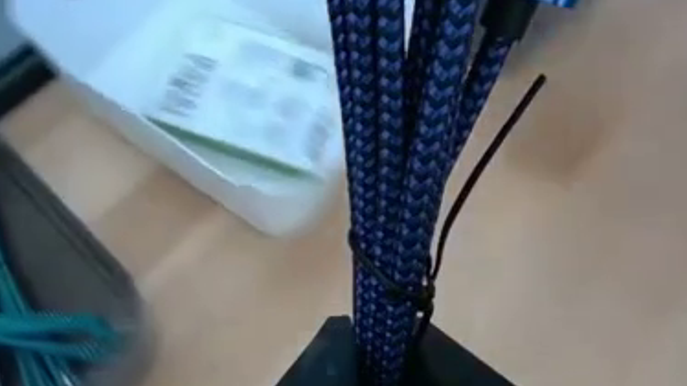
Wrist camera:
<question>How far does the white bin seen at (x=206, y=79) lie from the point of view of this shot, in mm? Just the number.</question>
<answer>364</answer>
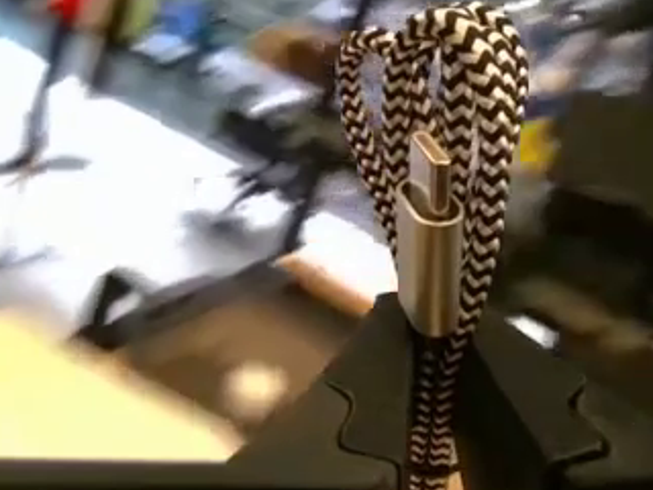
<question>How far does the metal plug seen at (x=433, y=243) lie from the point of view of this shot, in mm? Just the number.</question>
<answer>83</answer>
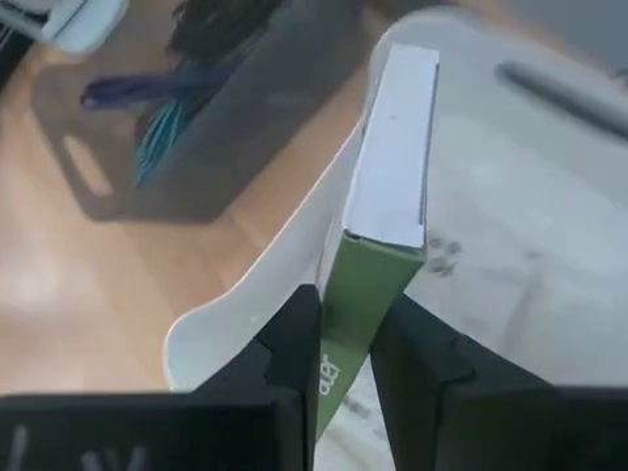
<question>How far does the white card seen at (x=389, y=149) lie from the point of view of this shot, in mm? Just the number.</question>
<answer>91</answer>
